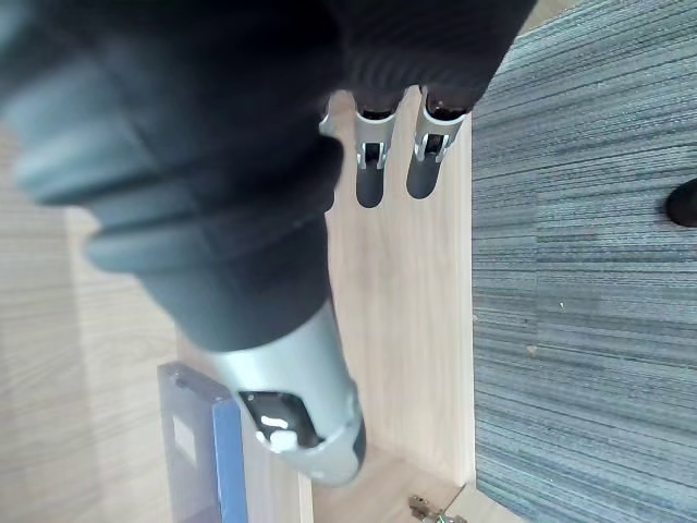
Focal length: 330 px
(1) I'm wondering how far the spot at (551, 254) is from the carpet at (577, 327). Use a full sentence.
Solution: Taking depth into account, the carpet at (577, 327) and the spot at (551, 254) are 13.2 centimeters apart.
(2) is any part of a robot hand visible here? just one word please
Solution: yes
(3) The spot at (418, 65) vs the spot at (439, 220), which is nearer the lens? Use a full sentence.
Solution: Between the spot at (418, 65) and the spot at (439, 220), the one more in the foreground is the spot at (418, 65).
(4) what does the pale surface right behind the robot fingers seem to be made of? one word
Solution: wood
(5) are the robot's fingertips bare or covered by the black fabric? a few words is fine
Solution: bare, sticking out
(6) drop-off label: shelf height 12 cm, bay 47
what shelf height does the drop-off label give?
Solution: the label gives a shelf height of 12 cm.
